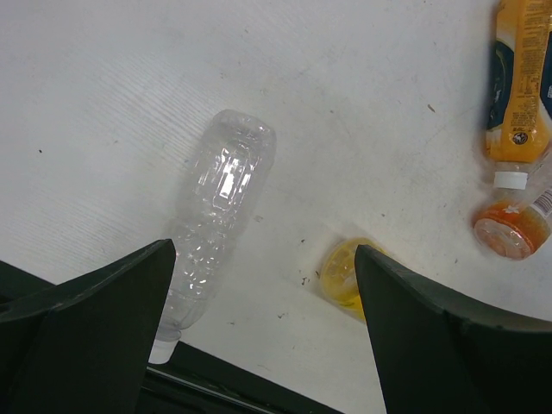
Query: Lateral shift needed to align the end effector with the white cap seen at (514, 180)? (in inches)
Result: right: 10.5 in
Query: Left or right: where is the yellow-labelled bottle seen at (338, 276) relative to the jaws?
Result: right
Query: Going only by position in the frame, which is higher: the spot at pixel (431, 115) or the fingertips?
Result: the spot at pixel (431, 115)
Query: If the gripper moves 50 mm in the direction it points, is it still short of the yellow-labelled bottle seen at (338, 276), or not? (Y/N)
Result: Y
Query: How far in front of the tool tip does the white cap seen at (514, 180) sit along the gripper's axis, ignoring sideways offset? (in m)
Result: 0.181 m
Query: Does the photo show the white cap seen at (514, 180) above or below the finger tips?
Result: above
